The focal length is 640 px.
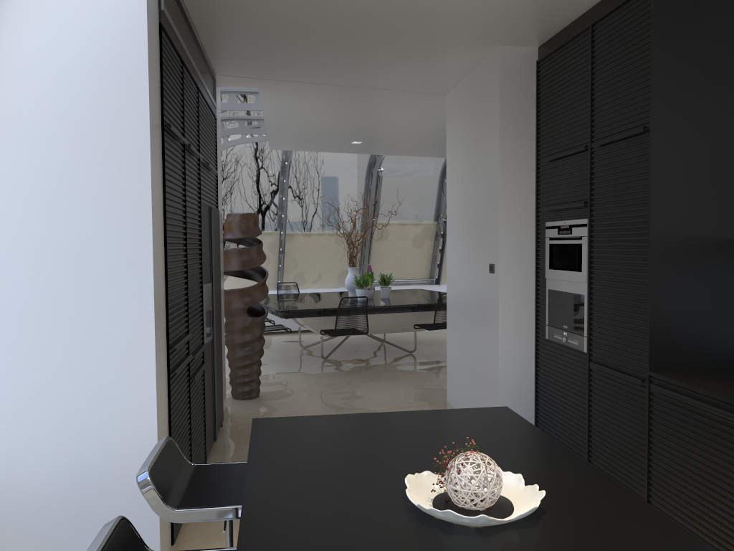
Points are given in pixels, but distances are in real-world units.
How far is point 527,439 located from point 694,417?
123 cm

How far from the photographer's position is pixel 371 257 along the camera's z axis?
38.3ft

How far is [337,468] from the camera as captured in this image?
186cm

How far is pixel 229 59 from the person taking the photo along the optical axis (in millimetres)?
4754

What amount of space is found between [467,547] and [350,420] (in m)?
1.04

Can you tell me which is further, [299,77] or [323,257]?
[323,257]

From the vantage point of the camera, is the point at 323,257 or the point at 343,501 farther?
the point at 323,257

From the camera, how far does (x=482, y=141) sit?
4888 millimetres

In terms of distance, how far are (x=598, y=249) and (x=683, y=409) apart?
108 cm

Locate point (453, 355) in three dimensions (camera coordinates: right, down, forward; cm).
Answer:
(79, 74, 585)

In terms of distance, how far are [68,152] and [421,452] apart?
1936mm

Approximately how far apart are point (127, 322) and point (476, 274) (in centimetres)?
303

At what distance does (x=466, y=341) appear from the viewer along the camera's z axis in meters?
5.42

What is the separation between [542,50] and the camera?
4452 millimetres

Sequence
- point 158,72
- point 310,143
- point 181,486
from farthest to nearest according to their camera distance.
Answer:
point 310,143 > point 158,72 > point 181,486

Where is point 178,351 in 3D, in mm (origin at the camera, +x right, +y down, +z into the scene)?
(-994, 402, 3346)

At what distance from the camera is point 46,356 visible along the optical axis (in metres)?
2.73

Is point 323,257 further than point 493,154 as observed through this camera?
Yes

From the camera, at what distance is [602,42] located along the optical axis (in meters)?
3.64

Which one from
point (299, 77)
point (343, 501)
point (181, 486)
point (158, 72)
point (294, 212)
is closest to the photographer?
point (343, 501)

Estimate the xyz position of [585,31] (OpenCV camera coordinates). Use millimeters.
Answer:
(1318, -1469, 3838)

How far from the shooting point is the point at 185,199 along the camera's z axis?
142 inches

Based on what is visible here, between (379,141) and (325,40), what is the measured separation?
431 cm
